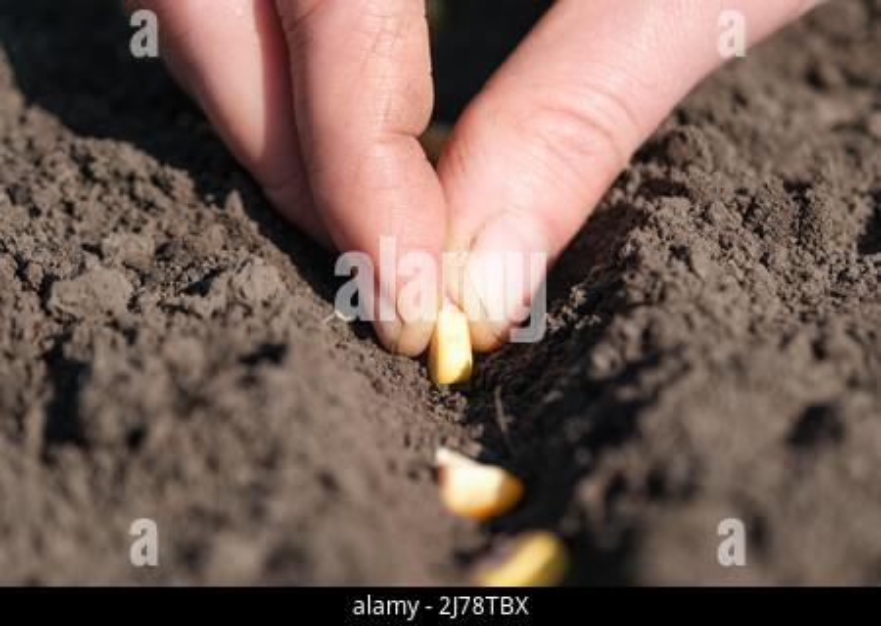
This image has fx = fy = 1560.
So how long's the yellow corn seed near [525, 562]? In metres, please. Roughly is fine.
0.01m

